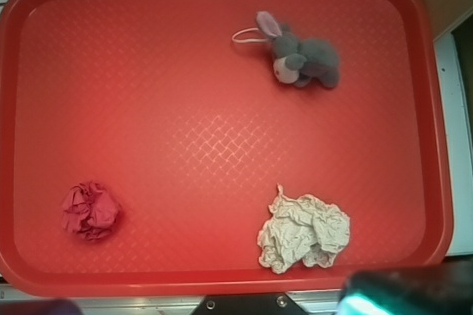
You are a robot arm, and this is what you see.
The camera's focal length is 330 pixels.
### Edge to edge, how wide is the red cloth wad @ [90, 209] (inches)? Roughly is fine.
around 2 in

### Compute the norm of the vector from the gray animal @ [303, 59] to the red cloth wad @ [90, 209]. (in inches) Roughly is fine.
around 9 in

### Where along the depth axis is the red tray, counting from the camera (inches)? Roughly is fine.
around 12 in

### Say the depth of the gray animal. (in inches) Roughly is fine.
around 12 in

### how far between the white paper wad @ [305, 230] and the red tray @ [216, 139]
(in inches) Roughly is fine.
around 5 in

